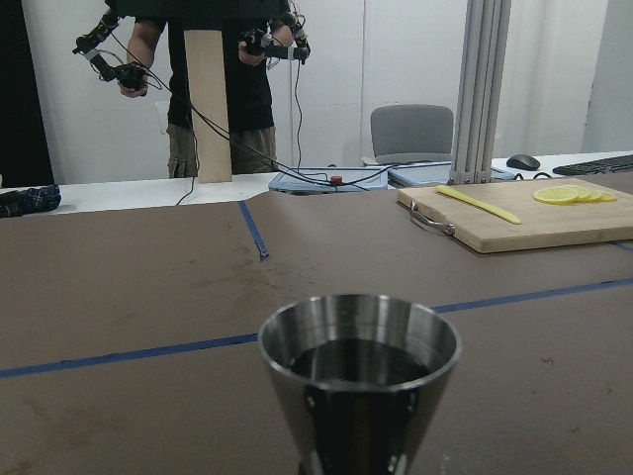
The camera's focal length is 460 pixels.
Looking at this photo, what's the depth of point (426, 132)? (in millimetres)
Approx. 2406 mm
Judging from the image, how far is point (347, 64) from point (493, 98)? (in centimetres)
Approx. 199.2 cm
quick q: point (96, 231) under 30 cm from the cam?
Nope
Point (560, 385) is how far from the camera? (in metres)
Approx. 0.297 m
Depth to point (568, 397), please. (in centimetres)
Approx. 28.6 cm
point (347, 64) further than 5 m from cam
Nope
